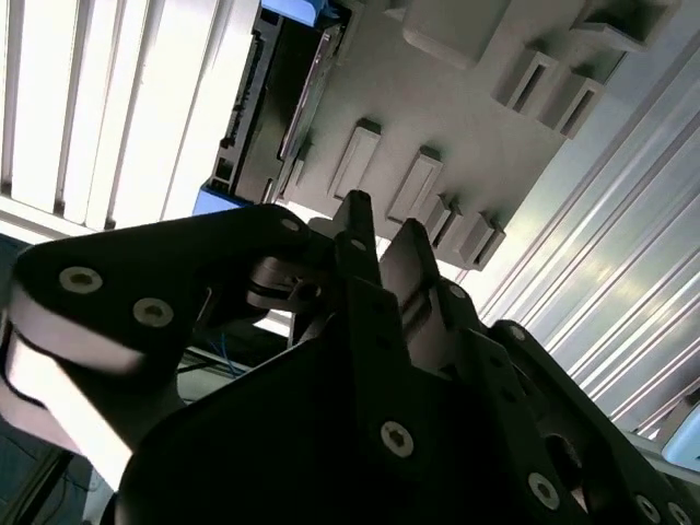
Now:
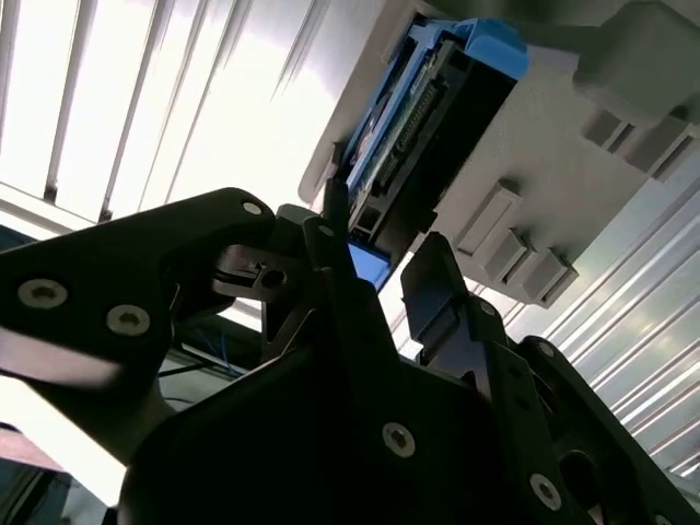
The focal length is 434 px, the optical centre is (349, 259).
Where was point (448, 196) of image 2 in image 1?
[373, 168]
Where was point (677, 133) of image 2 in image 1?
[578, 89]
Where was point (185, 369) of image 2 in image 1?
[188, 368]
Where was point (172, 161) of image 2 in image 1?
[113, 151]
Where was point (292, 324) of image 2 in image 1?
on the gripper
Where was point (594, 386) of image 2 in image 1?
[549, 350]
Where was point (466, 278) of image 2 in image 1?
hidden
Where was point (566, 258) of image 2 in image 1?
[497, 222]
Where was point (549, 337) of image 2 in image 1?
[496, 302]
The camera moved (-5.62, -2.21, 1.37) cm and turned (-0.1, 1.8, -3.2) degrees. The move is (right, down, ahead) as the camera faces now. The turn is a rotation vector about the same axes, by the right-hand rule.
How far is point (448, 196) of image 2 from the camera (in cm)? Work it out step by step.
In image 1: (373, 168)
Lens distortion: small
Corrected for the turn = (373, 168) rotated by (0.1, -1.8, 3.2) degrees = (364, 168)
Parallax in x = 364 - 448 = -84 px
Pixels from centre = 364 - 349 = 15 px
Depth = (focal length * move right - pixels from centre * move ahead) / parallax = (434 * (-5.62) - 15 * 1.37) / (-84) = (-2439.08 - 20.55) / (-84) = -2459.63 / (-84) = 29.3 cm
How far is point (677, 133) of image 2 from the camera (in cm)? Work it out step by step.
In image 1: (578, 89)
Lens distortion: small
Corrected for the turn = (578, 89) rotated by (0.1, -1.8, 3.2) degrees = (570, 103)
Parallax in x = 570 - 677 = -107 px
Pixels from centre = 570 - 349 = 221 px
Depth = (focal length * move right - pixels from centre * move ahead) / parallax = (434 * (-5.62) - 221 * 1.37) / (-107) = (-2439.08 - 302.77) / (-107) = -2741.85 / (-107) = 25.6 cm
